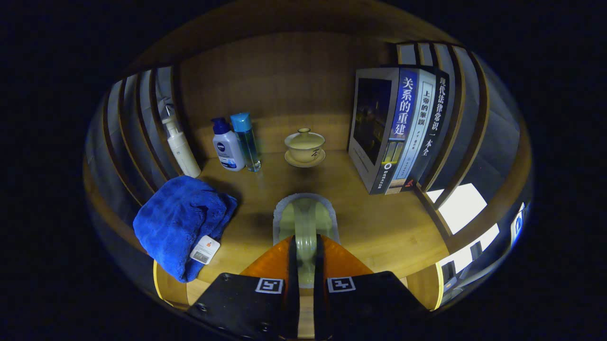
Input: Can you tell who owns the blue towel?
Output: No, I can't tell who owns the towel from a photo.
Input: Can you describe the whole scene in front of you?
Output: I'm looking at a wooden surface with a wooden panel behind it, seen through a very wide, rounded lens. A blue towel and a few bottles are on the left, a lidded cup on a saucer is in the middle, and upright books are on the right. My gripper is at the bottom, with orange and black parts and two square markers.
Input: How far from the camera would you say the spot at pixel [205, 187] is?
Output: ~19.1 centimetres
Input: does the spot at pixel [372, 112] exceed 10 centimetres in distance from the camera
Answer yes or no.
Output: yes
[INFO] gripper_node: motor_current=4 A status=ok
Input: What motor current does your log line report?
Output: The log line reports a motor current of 4 A.
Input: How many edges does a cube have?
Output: A cube has 12 edges.
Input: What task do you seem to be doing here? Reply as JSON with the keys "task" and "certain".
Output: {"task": "possibly reaching toward the lidded cup on the saucer", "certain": false}
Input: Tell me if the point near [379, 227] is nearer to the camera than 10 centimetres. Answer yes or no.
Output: no
